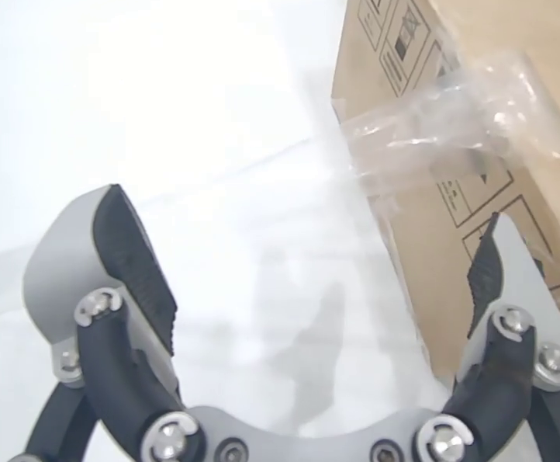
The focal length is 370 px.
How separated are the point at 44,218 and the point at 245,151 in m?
0.156

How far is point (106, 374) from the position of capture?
2.99 inches

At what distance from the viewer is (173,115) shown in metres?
0.312

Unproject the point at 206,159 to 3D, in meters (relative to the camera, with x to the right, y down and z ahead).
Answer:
(-0.058, -0.057, 0.296)

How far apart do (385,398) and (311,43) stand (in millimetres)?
310

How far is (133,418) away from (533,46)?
18.4cm

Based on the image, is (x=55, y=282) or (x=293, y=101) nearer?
(x=55, y=282)

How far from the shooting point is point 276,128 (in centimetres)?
30.8

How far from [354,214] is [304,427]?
5.72 inches

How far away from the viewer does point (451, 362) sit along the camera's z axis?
210 millimetres

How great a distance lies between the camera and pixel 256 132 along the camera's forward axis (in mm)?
306

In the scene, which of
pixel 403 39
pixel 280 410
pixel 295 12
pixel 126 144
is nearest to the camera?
pixel 403 39

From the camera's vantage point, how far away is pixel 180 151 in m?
0.299

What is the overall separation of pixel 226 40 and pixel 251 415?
1.036 feet

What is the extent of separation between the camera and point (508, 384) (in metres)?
0.075

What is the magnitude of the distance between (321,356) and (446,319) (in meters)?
0.083

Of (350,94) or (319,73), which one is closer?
(350,94)

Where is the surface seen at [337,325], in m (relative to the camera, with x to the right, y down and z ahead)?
(0.038, 0.063, 0.251)

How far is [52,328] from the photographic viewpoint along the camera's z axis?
7.9 cm

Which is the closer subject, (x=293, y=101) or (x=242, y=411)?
(x=242, y=411)

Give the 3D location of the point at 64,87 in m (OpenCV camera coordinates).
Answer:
(-0.188, -0.125, 0.321)

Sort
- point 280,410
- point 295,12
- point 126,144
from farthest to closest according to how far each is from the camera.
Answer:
1. point 295,12
2. point 126,144
3. point 280,410

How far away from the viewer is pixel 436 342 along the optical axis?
223 millimetres
